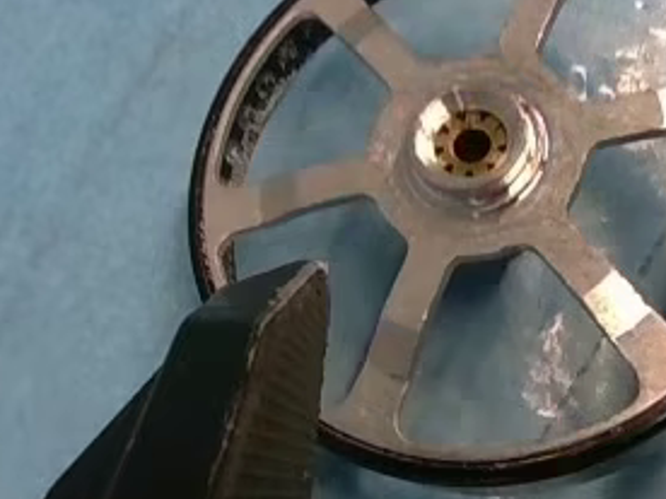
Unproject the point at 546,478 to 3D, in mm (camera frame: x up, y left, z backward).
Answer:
(-28, -26, -112)

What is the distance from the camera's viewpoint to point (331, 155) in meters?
0.15

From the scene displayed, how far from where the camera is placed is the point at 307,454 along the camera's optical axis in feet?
0.33

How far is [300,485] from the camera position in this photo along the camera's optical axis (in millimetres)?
97

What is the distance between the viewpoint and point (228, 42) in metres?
0.16

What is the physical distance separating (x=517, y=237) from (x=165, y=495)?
0.06 metres

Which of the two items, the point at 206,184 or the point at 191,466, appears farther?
the point at 206,184

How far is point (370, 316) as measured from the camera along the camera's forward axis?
14.2 cm

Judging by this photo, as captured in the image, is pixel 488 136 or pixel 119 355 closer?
pixel 488 136

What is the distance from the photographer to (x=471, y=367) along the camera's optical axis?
0.452 feet

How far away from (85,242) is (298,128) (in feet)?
0.12

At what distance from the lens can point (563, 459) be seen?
0.11 m

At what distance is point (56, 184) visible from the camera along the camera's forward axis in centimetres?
15.4

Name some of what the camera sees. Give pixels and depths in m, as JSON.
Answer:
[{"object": "spoked rotor", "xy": [500, 148], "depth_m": 0.119}]

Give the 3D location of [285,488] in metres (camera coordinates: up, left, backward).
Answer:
(-0.021, 0.004, -0.085)

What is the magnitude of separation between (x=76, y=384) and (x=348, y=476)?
4.1 cm

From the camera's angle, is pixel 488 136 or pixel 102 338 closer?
pixel 488 136
